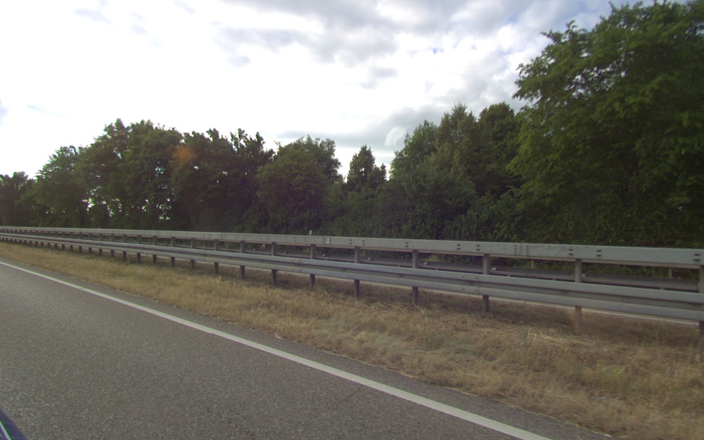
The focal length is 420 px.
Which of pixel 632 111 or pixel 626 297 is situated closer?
pixel 626 297

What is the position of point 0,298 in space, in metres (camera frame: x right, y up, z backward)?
(-6.85, -1.48, -7.81)

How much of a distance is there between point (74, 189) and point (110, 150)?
48.8 feet

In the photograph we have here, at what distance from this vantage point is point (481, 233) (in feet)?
68.1

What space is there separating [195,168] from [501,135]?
25876 millimetres

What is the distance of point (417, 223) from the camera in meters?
22.7

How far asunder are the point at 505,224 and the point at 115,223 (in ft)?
144

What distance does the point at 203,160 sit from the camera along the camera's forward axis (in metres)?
33.0

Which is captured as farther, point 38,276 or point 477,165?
point 477,165

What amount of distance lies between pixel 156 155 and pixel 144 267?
86.9ft

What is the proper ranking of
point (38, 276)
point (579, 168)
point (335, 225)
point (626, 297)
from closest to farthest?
point (626, 297) → point (38, 276) → point (579, 168) → point (335, 225)

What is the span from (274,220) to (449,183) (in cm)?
1267

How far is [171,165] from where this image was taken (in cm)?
3422

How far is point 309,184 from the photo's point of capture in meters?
27.2

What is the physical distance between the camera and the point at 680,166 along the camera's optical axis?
14125 mm

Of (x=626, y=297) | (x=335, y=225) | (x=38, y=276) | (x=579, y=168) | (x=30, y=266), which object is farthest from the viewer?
(x=335, y=225)

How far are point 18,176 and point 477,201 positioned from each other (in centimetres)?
8701

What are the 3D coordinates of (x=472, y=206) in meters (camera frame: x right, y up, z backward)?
(6.26, 0.67, -22.29)

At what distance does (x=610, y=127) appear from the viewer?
15262 mm

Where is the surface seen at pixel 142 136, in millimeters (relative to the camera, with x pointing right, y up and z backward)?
(-20949, 8153, -40694)

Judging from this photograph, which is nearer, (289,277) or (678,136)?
(289,277)

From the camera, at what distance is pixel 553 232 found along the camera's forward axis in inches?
748

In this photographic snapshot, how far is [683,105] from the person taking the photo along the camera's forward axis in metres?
14.5
